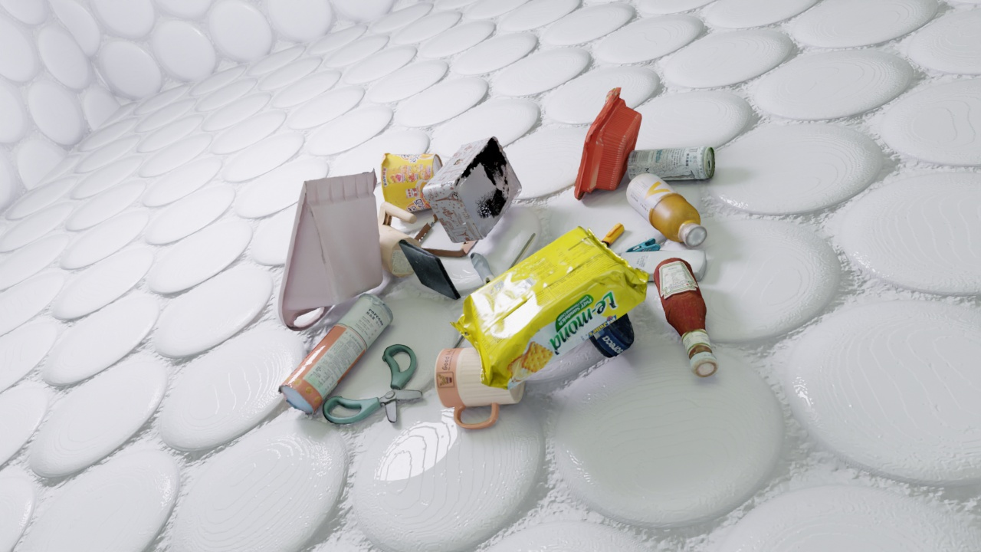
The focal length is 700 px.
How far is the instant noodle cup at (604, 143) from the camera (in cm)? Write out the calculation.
Edges: (620, 87), (577, 199)
Actual size: about 22.1 cm
Size in pixels = sqrt((620 - 577)^2 + (199 - 87)^2) = 120 px
Depth = focal length * actual size / size in pixels = 700 * 22.1 / 120 = 128.9 cm
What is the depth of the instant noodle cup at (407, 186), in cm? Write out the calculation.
Edges: (380, 166), (441, 166)
Actual size: about 12.8 cm
Size in pixels = 441 - 380 = 61 px
Depth = focal length * actual size / size in pixels = 700 * 12.8 / 61 = 146.9 cm
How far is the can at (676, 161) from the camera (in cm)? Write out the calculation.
Edges: (626, 165), (714, 162)
Actual size: about 15.8 cm
Size in pixels = sqrt((714 - 626)^2 + (165 - 162)^2) = 88 px
Depth = focal length * actual size / size in pixels = 700 * 15.8 / 88 = 125.7 cm
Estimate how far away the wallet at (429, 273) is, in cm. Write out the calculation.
Edges: (399, 241), (459, 297)
Actual size: about 14.4 cm
Size in pixels = sqrt((459 - 399)^2 + (297 - 241)^2) = 82 px
Depth = focal length * actual size / size in pixels = 700 * 14.4 / 82 = 122.9 cm
